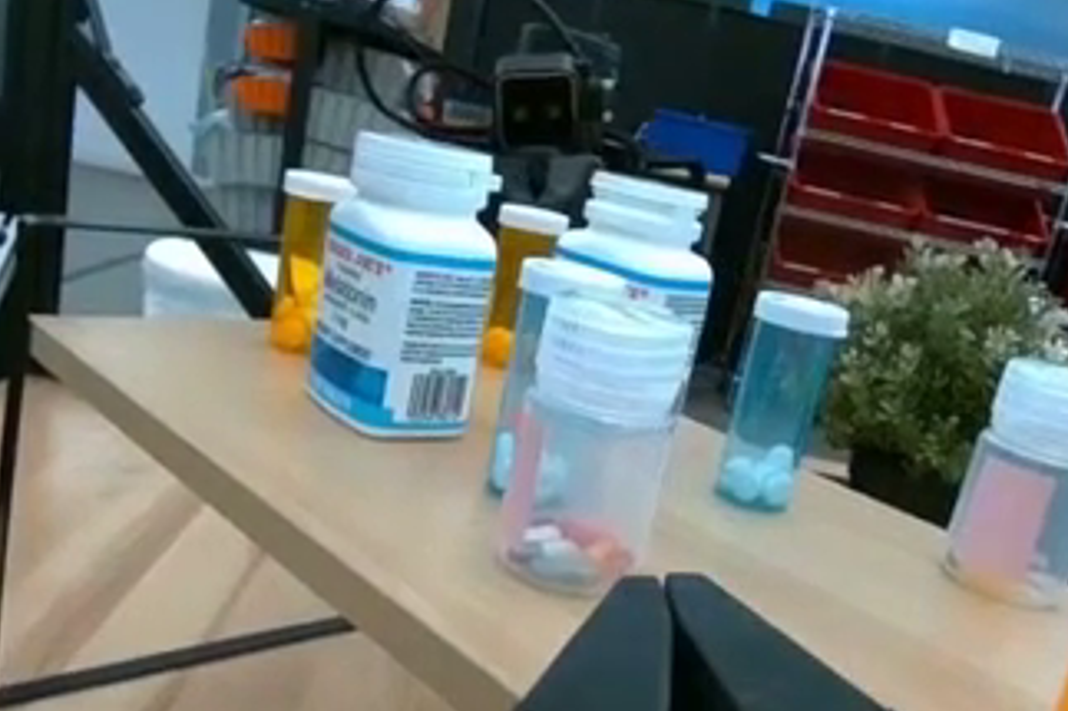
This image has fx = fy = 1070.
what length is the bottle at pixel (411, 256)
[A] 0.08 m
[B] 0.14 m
[A]
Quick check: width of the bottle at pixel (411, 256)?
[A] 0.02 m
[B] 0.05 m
[B]
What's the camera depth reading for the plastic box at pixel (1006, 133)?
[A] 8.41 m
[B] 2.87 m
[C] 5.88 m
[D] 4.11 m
[D]
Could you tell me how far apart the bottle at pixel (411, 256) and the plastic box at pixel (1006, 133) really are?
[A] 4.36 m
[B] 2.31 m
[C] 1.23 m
[A]
